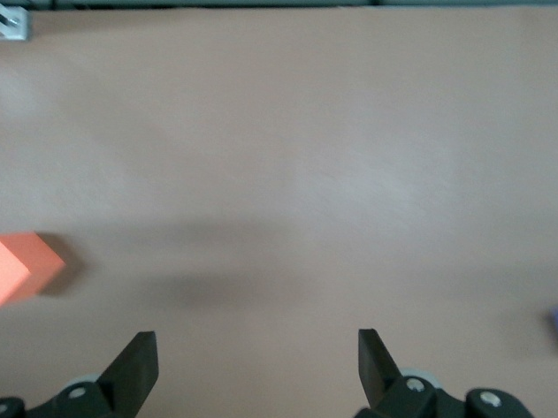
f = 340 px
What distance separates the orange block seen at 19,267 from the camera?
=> roughly 389 mm
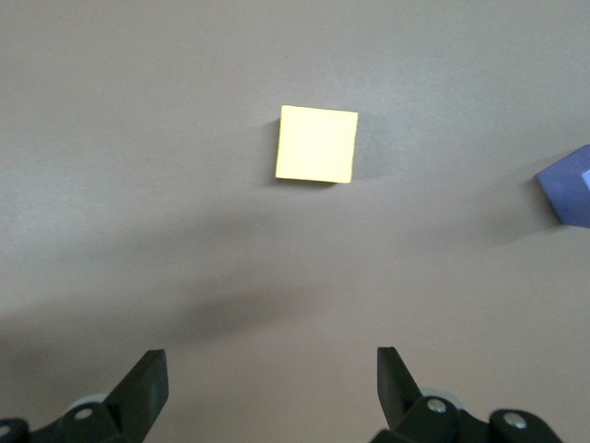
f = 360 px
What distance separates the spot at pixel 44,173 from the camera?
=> roughly 352 mm
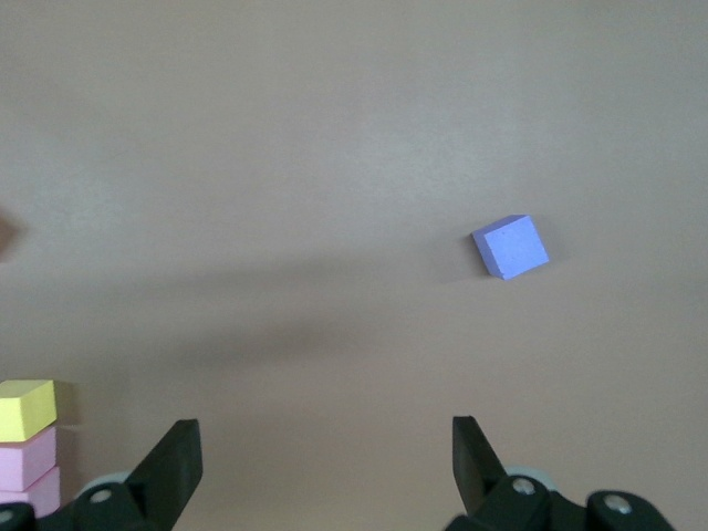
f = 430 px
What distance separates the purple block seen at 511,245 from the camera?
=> roughly 512 mm
